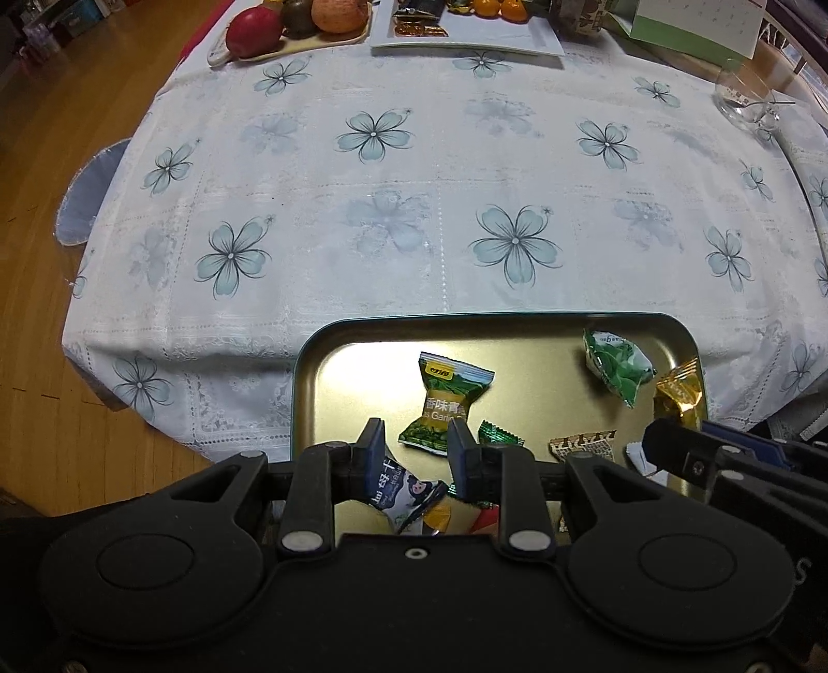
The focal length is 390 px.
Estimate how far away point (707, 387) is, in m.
0.29
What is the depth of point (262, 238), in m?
0.32
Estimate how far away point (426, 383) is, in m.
0.27
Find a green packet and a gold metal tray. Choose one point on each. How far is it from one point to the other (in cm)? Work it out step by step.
Green packet: pixel (455, 384), depth ≈ 25.8 cm
Gold metal tray: pixel (357, 370), depth ≈ 28.0 cm
Gap across the image ≈ 7.0 cm
Depth gap = 28.0 − 25.8 = 2.2 cm
Straight-line distance = √(gap across the image² + depth gap²) = √(7.0² + 2.2²) = 7.3 cm
